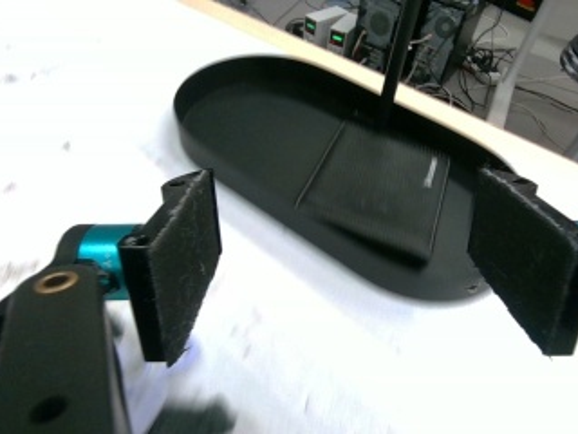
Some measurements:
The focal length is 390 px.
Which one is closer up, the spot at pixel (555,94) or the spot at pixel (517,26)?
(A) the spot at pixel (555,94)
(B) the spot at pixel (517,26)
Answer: (A)
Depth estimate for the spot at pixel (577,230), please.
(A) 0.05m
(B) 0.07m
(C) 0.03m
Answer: (B)
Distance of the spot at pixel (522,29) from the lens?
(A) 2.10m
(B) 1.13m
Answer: (A)
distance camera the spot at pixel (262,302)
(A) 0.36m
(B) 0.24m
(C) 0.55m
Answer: (B)
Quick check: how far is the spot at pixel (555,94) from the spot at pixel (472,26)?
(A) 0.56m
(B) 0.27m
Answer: (A)
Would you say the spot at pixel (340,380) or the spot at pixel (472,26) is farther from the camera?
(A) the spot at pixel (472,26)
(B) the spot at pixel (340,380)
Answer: (A)
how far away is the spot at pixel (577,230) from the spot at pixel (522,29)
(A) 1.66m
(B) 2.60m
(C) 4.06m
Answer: (B)
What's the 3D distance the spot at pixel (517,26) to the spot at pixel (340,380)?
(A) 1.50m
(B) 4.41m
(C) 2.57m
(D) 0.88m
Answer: (C)
